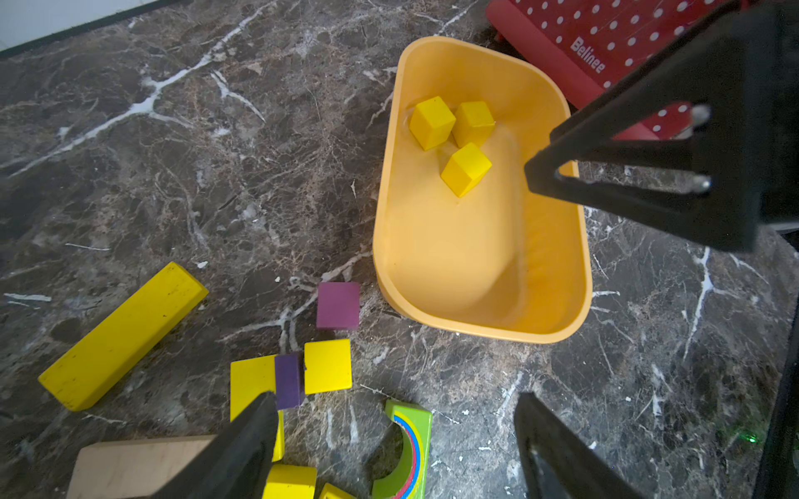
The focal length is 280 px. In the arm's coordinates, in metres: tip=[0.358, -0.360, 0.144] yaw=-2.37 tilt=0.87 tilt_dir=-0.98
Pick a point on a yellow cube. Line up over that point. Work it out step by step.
Yellow cube: pixel (434, 118)
Spot straight below the gripper: (362, 385)
Offset right in the image ≈ 0.056 m
Offset up in the image ≈ 0.218 m
Image right, in the arm's axes = (cos(yaw), sin(yaw)) = (cos(-2.37), sin(-2.37)) = (-0.717, -0.697)
Image up, in the arm's axes = (-sin(yaw), cos(yaw)) = (0.697, -0.717)
Move = offset right × image right + offset up × image up = 0.056 × (-0.717, -0.697) + 0.218 × (0.697, -0.717) = (0.112, -0.195) m
Target = tip + move = (0.358, -0.360) + (0.112, -0.195) = (0.470, -0.555) m
Length of the move = √(0.112² + (-0.195)²) = 0.225 m
Lined up before moving (within 0.02 m)? 0.225 ≥ 0.02, so no
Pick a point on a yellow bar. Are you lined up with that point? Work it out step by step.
Yellow bar: pixel (109, 350)
Spot straight below the gripper: (362, 385)
Offset right in the image ≈ -0.162 m
Offset up in the image ≈ 0.023 m
Image right, in the arm's axes = (cos(yaw), sin(yaw)) = (cos(-2.37), sin(-2.37)) = (-0.717, -0.697)
Image up, in the arm's axes = (-sin(yaw), cos(yaw)) = (0.697, -0.717)
Move = offset right × image right + offset up × image up = -0.162 × (-0.717, -0.697) + 0.023 × (0.697, -0.717) = (0.132, 0.096) m
Target = tip + move = (0.358, -0.360) + (0.132, 0.096) = (0.490, -0.264) m
Length of the move = √(0.132² + 0.096²) = 0.163 m
Lined up (within 0.02 m)? 0.163 ≥ 0.02, so no
